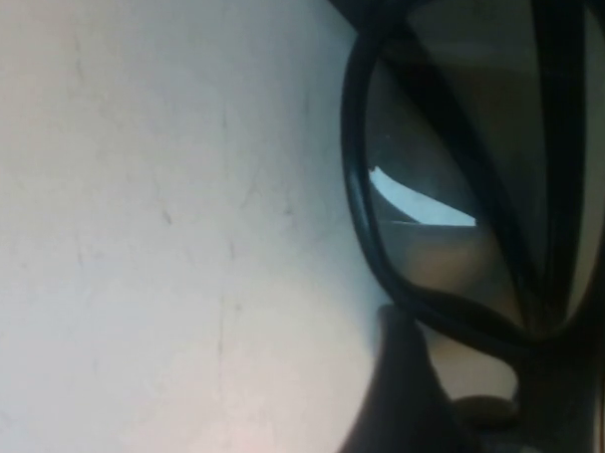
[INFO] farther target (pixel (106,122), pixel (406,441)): pixel (106,122)
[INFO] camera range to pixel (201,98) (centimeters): 11
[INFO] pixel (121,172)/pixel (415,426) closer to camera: pixel (415,426)
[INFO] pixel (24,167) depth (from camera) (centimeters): 11
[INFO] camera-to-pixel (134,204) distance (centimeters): 12
